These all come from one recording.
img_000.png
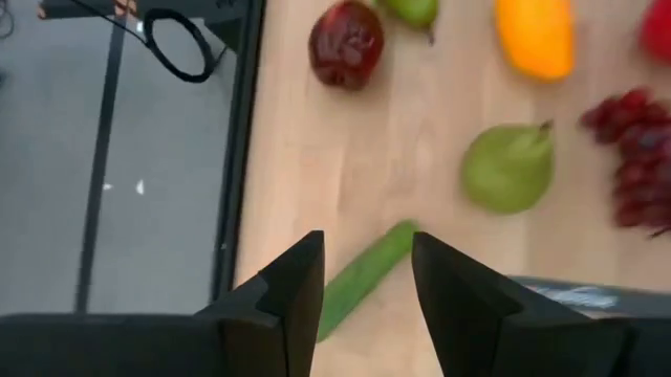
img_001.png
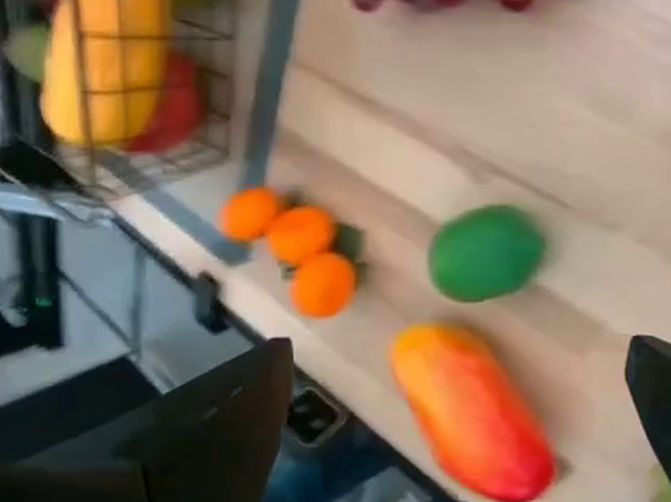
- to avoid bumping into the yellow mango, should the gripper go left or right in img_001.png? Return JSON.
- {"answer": "right"}
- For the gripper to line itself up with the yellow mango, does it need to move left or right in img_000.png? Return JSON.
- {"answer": "right"}
